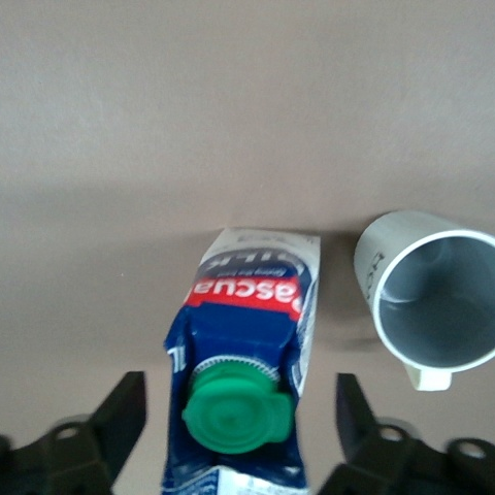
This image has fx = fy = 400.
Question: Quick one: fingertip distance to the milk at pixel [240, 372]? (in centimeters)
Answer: about 4.4 centimeters

